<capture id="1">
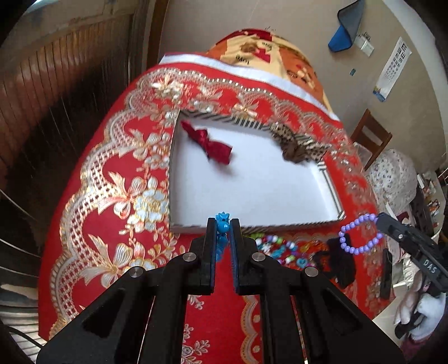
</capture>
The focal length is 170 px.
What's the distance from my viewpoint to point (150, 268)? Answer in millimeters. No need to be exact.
about 185 mm

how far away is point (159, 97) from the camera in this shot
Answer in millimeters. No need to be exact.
about 362 mm

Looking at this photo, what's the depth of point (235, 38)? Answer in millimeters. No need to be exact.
about 525 mm

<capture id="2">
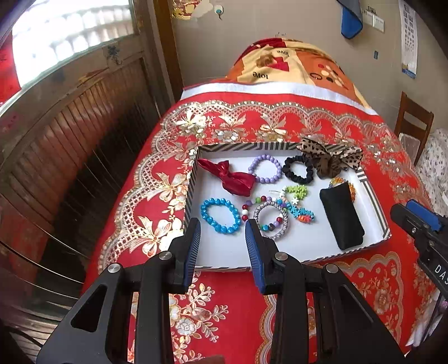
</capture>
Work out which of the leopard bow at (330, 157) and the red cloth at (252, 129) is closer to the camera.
the leopard bow

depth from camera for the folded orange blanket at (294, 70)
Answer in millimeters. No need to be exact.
about 459 mm

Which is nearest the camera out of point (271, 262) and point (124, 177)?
point (271, 262)

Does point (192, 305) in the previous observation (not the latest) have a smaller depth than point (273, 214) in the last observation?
yes

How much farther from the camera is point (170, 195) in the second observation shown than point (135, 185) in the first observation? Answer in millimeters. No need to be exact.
69 mm

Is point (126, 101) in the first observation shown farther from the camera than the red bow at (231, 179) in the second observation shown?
yes

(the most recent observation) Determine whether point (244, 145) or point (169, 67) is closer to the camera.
point (244, 145)

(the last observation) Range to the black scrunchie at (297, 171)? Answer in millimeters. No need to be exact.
about 315 mm

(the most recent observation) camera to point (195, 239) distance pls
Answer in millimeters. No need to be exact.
about 102 mm

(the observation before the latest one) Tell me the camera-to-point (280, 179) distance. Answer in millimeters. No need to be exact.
about 326 mm

